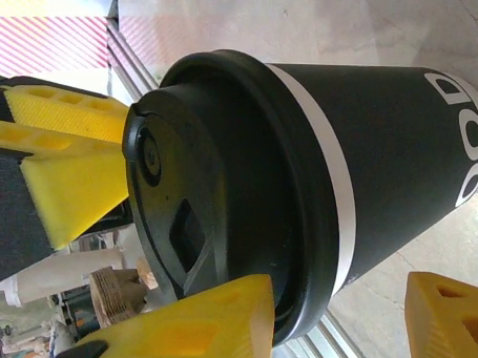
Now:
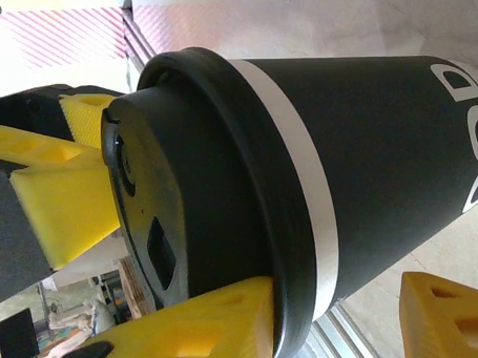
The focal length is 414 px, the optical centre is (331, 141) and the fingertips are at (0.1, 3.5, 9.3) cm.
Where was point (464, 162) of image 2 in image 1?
[457, 158]
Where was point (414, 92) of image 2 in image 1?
[413, 96]
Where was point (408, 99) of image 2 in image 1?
[410, 101]
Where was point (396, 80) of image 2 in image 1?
[399, 85]
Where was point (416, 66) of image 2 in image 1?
[412, 74]
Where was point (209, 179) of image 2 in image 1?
[253, 158]
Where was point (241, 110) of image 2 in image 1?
[279, 102]
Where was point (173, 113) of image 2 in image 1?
[214, 105]
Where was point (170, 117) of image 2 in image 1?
[212, 107]
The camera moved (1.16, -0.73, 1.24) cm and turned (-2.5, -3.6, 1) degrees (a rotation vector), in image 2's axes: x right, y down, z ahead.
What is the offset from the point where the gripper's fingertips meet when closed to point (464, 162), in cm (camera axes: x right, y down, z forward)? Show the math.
In image 1: (457, 158)
Lens distortion: small
Corrected for the turn = (457, 158) rotated by (2.5, 3.6, -1) degrees = (486, 138)
Shift in y = 138 - 162 = -24 px
Pixels from centre = 138 - 141 = -3 px
Depth = (focal length × move down - pixels from centre × move ahead) / shift = (414 × (-0.73) - (-3) × 1.24) / (-24) = (-302.22 - (-3.72)) / (-24) = -298.5 / (-24) = 12.4 cm
Right of the camera = (x - centre x) × depth / focal length = (464 - 331) × 12.4 / 414 = 4.0 cm
Down from the camera = (y - centre y) × depth / focal length = (162 - 141) × 12.4 / 414 = 0.6 cm
Offset = (right, down, depth) - fingertips = (4.0, 0.6, 12.4) - (0.1, 3.5, 9.3) = (3.9, -2.9, 3.1) cm
If I closed now, would that point be between the fingertips? no
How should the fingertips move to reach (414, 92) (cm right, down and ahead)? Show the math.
In image 1: (413, 96)
Lens distortion: small
Corrected for the turn = (413, 96) rotated by (2.5, 3.6, -1) degrees = (440, 75)
Shift in x = 440 - 414 = 26 px
Pixels from centre = 440 - 331 = 109 px
Depth = (focal length × move right - pixels from centre × move ahead) / shift = (414 × 1.16 - 109 × 1.24) / 26 = (480.24 - 135.16) / 26 = 345.08 / 26 = 13.3 cm
Right of the camera = (x - centre x) × depth / focal length = (414 - 331) × 13.3 / 414 = 2.7 cm
Down from the camera = (y - centre y) × depth / focal length = (92 - 141) × 13.3 / 414 = -1.6 cm
Offset = (right, down, depth) - fingertips = (2.7, -1.6, 13.3) - (0.1, 3.5, 9.3) = (2.6, -5.1, 4.0) cm
If I closed now, would that point be between the fingertips? no
